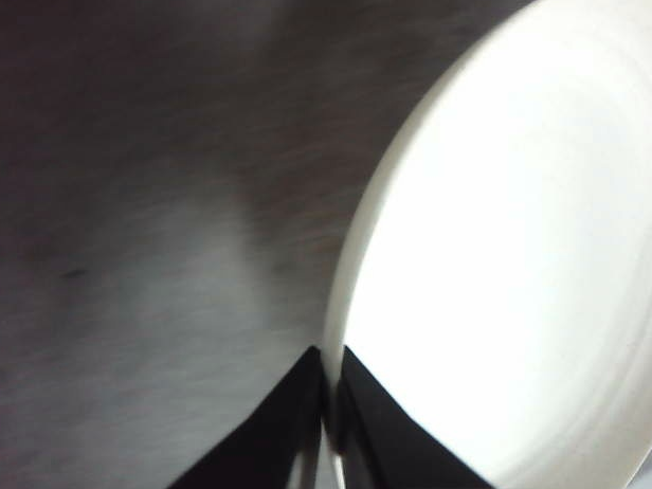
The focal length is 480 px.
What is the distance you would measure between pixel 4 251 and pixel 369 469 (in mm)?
125

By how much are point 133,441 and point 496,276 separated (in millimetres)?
144

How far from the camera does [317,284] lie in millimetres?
202

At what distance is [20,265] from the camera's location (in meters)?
0.14

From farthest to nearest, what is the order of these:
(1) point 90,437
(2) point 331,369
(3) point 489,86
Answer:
(1) point 90,437, (3) point 489,86, (2) point 331,369

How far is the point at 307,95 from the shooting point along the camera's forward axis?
179mm

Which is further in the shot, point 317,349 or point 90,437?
point 90,437

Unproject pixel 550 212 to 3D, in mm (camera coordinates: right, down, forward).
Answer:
(84, -12, 180)

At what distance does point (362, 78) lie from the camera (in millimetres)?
190

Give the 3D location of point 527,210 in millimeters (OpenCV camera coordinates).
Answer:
(72, -12, 171)

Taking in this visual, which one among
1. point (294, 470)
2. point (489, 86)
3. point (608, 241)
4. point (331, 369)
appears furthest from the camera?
point (608, 241)

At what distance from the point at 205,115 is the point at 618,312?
204 mm

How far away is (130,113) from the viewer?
15.0 centimetres

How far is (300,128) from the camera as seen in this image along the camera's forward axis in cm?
18.1

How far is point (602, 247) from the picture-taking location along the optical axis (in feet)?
0.68

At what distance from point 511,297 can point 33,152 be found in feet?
0.54

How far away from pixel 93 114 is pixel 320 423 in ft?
0.36

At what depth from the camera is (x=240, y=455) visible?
0.247ft

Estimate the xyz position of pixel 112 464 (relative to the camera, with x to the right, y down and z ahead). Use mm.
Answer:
(-76, 78, 173)

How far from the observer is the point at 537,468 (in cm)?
20.3

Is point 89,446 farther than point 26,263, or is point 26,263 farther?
point 89,446

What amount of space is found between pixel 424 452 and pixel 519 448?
0.487 ft

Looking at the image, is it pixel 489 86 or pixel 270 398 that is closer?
pixel 270 398
